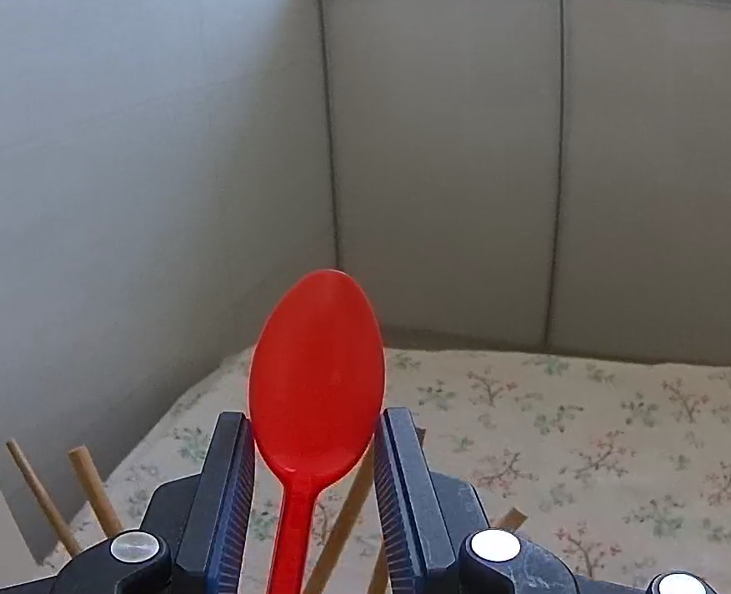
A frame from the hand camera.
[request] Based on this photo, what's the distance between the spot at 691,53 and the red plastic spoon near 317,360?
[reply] 93.0 centimetres
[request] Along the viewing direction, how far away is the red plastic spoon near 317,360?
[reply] 10.4 centimetres
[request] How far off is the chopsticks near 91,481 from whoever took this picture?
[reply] 22.1 centimetres
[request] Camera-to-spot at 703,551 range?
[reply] 39.3 centimetres
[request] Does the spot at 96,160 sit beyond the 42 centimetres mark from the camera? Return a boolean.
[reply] true
